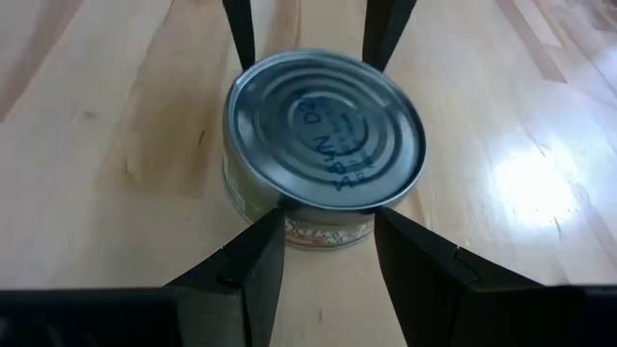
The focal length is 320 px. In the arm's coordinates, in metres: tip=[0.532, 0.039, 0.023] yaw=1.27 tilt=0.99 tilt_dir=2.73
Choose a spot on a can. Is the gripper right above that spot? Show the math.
Can: pixel (323, 145)
Where the gripper would land: (337, 225)
Offset right in the picture ≈ -0.008 m
Offset up in the picture ≈ 0.025 m
Picture right, in the arm's axes = (cos(yaw), sin(yaw)) = (cos(1.27), sin(1.27)) = (0.296, 0.955)
Picture up, in the arm's axes = (-sin(yaw), cos(yaw)) = (-0.955, 0.296)
Move = offset right · picture right + offset up · picture up = -0.008 · (0.296, 0.955) + 0.025 · (-0.955, 0.296) = (-0.026, 0.000) m
Goal = tip + move = (0.532, 0.039) + (-0.026, 0.000) = (0.506, 0.039) m
Length of the move = √((-0.026)² + 0.000²) = 0.026 m
Lined up (within 0.02 m)? 0.026 ≥ 0.02, so no
